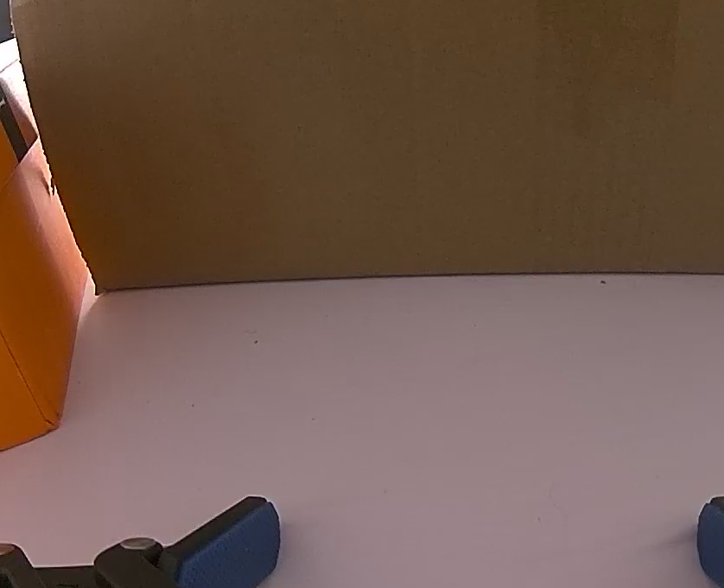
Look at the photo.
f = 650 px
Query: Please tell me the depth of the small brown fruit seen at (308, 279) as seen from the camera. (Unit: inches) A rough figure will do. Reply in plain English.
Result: I can't see the small brown fruit here.
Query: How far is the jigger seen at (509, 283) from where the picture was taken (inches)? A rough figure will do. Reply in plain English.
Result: No jigger in view, so I can't say.
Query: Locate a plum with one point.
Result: I don't see the plum anywhere in the frame.
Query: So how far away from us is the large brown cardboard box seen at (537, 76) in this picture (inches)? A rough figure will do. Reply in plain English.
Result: 8 inches from the camera.
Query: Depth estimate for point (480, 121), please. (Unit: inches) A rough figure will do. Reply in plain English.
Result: Approximately 8 inches.
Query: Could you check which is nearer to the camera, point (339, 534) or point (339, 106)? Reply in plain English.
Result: Going with point (339, 534).
